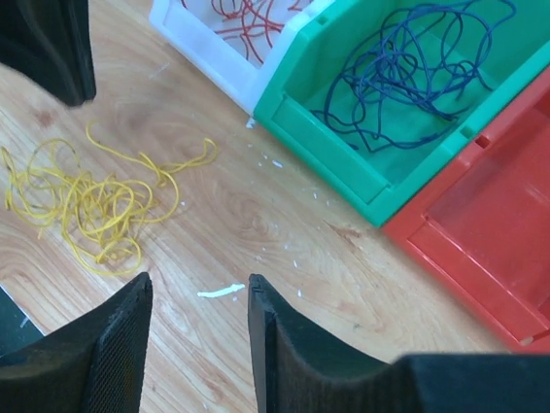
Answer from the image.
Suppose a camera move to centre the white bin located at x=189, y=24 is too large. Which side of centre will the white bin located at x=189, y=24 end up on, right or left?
right

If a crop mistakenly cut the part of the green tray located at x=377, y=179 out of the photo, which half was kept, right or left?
left

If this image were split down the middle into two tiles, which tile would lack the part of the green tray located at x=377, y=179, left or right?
left

